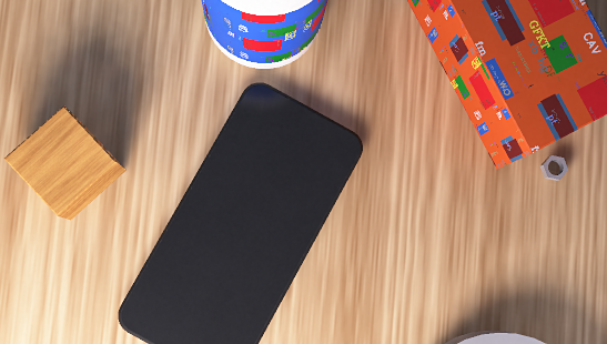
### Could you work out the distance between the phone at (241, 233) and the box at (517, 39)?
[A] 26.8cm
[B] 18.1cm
B

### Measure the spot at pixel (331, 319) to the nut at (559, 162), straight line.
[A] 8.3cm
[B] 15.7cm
B

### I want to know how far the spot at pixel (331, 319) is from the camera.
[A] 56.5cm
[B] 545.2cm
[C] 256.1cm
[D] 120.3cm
A

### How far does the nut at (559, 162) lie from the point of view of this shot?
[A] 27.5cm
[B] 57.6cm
B

